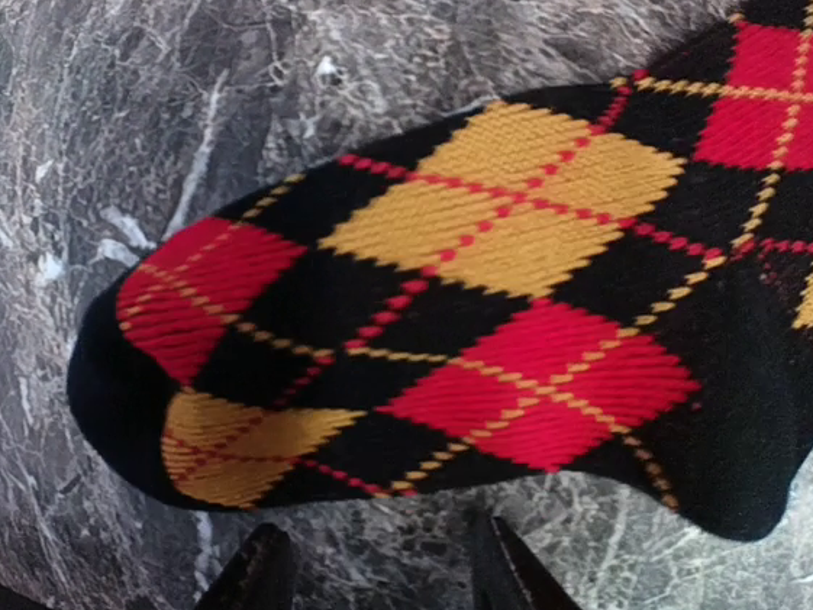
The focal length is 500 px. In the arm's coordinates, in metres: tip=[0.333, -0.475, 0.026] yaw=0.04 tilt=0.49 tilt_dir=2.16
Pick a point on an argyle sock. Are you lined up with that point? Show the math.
Argyle sock: pixel (590, 278)
Spot straight below the gripper: (392, 526)
Gap right in the picture ≈ 0.039 m
Gap up in the picture ≈ 0.053 m
Picture right, in the arm's axes = (cos(yaw), sin(yaw)) = (cos(0.04), sin(0.04)) = (0.999, 0.040)
Picture up, in the arm's axes = (-sin(yaw), cos(yaw)) = (-0.040, 0.999)
Move = gap right * picture right + gap up * picture up = 0.039 * (0.999, 0.040) + 0.053 * (-0.040, 0.999) = (0.037, 0.055) m
Target = tip + move = (0.333, -0.475) + (0.037, 0.055) = (0.370, -0.420) m
Length of the move = sqrt(0.037^2 + 0.055^2) = 0.066 m
Lined up (within 0.02 m)? 0.066 >= 0.02, so no
